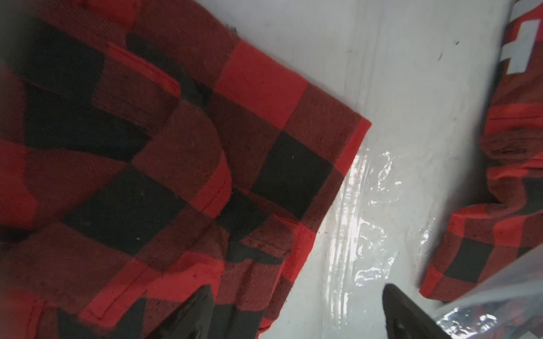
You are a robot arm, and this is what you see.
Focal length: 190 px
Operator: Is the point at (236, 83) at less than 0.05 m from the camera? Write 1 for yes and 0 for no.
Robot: 0
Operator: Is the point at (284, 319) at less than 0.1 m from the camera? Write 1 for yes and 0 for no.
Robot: 0
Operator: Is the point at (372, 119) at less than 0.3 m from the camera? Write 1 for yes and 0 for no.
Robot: 1
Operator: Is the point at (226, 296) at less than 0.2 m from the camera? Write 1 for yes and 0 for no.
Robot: 1
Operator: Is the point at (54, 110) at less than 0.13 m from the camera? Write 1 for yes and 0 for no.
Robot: 1
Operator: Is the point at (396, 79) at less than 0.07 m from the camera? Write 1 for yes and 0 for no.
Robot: 0
